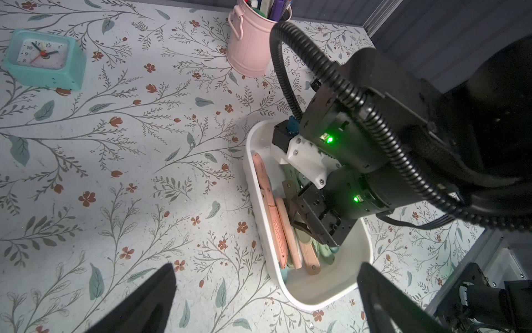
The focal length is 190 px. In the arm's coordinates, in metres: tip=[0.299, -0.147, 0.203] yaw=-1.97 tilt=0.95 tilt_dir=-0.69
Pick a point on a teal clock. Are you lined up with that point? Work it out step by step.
Teal clock: pixel (45, 60)
Where the gripper would land if lowered vertically: (215, 262)
Error right in the image ≈ -0.241 m
Error up in the image ≈ 0.222 m
Image right, in the arm's axes = (cos(yaw), sin(yaw)) = (cos(-1.97), sin(-1.97)) = (-0.389, -0.921)
Image up, in the arm's axes = (-sin(yaw), cos(yaw)) = (0.921, -0.389)
Move = error right × image right + error up × image up = -0.241 × (-0.389, -0.921) + 0.222 × (0.921, -0.389) = (0.298, 0.136) m
Target = tip + move = (0.299, -0.147) + (0.298, 0.136) = (0.597, -0.011) m
Length of the move = √(0.298² + 0.136²) = 0.328 m
Lined up (within 0.02 m)? 0.328 ≥ 0.02, so no
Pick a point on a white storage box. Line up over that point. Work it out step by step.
White storage box: pixel (311, 293)
Where the gripper would land if lowered vertically: (215, 262)
Error right in the image ≈ 0.127 m
Error up in the image ≈ -0.036 m
Image right, in the arm's axes = (cos(yaw), sin(yaw)) = (cos(-1.97), sin(-1.97)) = (-0.389, -0.921)
Image up, in the arm's axes = (-sin(yaw), cos(yaw)) = (0.921, -0.389)
Move = error right × image right + error up × image up = 0.127 × (-0.389, -0.921) + (-0.036) × (0.921, -0.389) = (-0.083, -0.103) m
Target = tip + move = (0.299, -0.147) + (-0.083, -0.103) = (0.216, -0.250) m
Length of the move = √((-0.083)² + (-0.103)²) = 0.132 m
Lined up before moving (within 0.02 m)? 0.132 ≥ 0.02, so no
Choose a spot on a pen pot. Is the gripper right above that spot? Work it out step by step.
Pen pot: pixel (248, 49)
Where the gripper would land if lowered vertically: (215, 262)
Error right in the image ≈ 0.016 m
Error up in the image ≈ 0.328 m
Image right, in the arm's axes = (cos(yaw), sin(yaw)) = (cos(-1.97), sin(-1.97)) = (-0.389, -0.921)
Image up, in the arm's axes = (-sin(yaw), cos(yaw)) = (0.921, -0.389)
Move = error right × image right + error up × image up = 0.016 × (-0.389, -0.921) + 0.328 × (0.921, -0.389) = (0.296, -0.142) m
Target = tip + move = (0.299, -0.147) + (0.296, -0.142) = (0.595, -0.289) m
Length of the move = √(0.296² + (-0.142)²) = 0.328 m
Lined up (within 0.02 m)? 0.328 ≥ 0.02, so no
